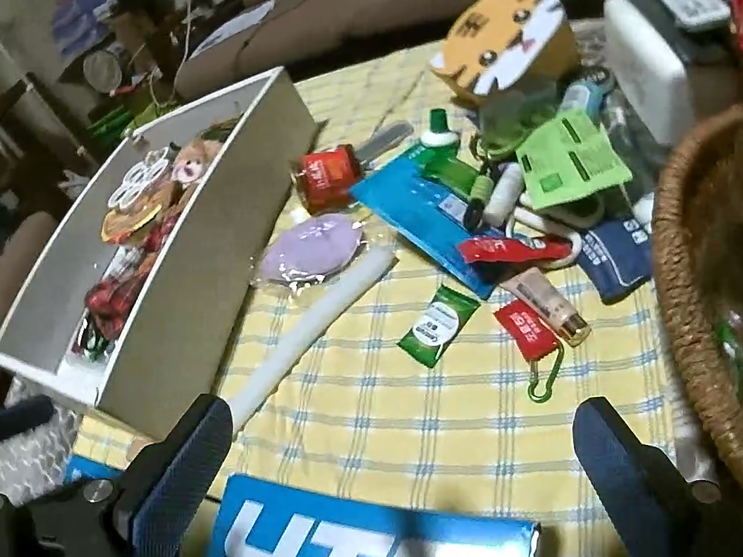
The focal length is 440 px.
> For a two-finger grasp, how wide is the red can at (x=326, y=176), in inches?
2.4 in
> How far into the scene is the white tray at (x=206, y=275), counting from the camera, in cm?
33.8 cm
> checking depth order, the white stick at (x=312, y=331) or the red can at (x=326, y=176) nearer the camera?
the white stick
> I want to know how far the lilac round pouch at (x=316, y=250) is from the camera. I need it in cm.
36.5 cm
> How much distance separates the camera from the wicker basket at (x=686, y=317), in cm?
16.5 cm
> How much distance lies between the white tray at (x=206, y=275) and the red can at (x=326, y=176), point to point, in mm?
137 mm
